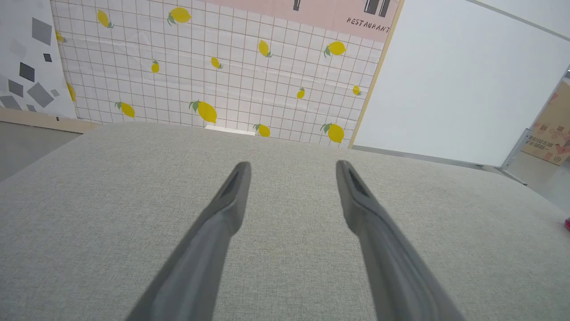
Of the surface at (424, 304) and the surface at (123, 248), the surface at (123, 248) is lower.
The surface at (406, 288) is 0.159 meters above the table.
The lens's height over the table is 0.210 meters.
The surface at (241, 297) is 0.000 meters above the table.
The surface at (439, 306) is 0.160 meters above the table.
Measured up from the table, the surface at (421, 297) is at 0.160 meters.
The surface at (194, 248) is 0.150 meters above the table.
